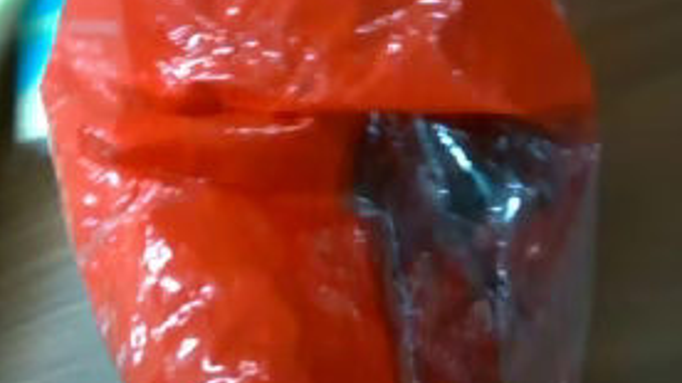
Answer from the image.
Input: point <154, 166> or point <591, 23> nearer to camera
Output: point <154, 166>
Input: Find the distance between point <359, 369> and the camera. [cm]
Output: 6.7
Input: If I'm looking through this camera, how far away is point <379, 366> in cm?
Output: 6.7
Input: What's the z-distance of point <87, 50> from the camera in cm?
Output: 8.3
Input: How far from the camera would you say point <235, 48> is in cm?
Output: 7.8
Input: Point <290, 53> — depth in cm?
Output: 7.7
